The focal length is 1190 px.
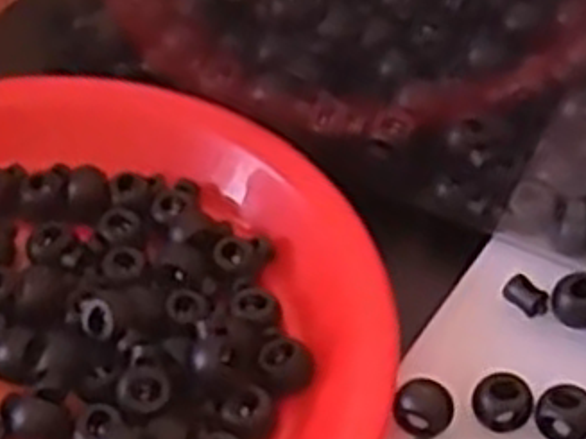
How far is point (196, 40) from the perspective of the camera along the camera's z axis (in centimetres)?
43.8

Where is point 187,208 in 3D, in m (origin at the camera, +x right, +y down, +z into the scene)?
(-0.036, -0.003, 0.406)

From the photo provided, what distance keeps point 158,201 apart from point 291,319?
6.3 centimetres

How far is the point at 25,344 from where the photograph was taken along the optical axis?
0.36 meters

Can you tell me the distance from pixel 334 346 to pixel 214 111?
102 mm

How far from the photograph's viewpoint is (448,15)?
0.43 meters

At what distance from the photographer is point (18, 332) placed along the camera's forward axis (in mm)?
367

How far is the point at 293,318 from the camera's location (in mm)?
390

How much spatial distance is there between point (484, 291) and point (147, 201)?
0.12 metres

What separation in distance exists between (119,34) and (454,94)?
0.13 meters

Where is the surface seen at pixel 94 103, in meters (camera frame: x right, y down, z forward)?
(-0.071, -0.041, 0.425)

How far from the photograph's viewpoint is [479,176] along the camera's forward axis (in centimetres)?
40.3

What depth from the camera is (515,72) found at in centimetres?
42.1

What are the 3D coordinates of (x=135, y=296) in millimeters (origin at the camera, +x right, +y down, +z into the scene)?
(-50, 24, 373)

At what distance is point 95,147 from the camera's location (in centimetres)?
42.7

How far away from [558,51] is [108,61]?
0.17 metres

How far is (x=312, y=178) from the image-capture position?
405 millimetres
